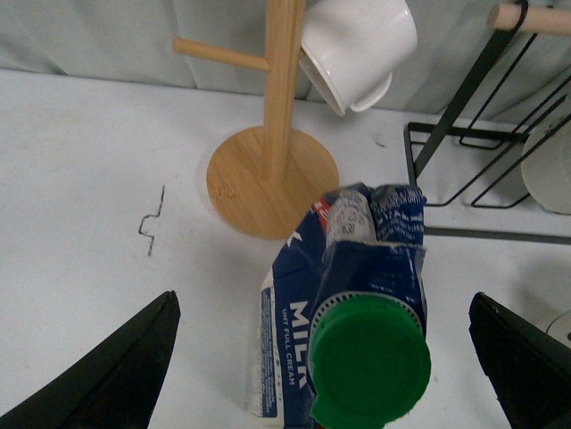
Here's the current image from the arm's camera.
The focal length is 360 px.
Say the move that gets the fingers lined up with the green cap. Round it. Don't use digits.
right one centimetre, down zero centimetres

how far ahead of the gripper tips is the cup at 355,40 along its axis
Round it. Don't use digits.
seventeen centimetres

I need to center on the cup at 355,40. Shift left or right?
right

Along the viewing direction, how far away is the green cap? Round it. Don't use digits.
eight centimetres

